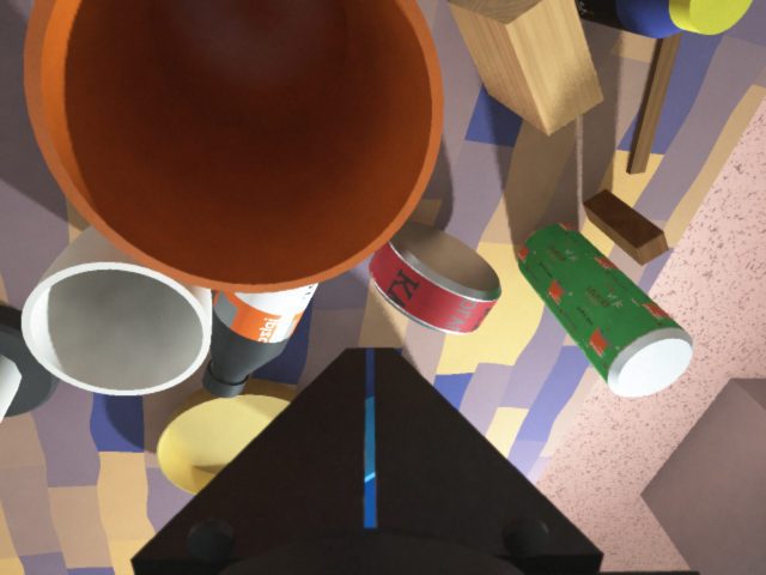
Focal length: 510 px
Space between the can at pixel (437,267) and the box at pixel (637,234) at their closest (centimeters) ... 8.6
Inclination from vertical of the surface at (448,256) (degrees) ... 0
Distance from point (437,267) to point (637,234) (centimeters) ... 14.0
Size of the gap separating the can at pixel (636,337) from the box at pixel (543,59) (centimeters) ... 11.2
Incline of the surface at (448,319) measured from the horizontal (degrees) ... 3
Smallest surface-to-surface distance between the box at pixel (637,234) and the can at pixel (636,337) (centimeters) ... 1.1
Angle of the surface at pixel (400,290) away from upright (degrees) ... 40
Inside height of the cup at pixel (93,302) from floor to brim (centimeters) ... 9.7
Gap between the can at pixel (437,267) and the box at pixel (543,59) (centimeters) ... 9.3
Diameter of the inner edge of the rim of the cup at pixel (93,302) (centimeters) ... 7.5
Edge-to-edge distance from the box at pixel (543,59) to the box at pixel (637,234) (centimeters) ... 11.5
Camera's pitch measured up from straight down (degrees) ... 37
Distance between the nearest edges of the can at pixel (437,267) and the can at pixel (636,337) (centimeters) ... 3.6
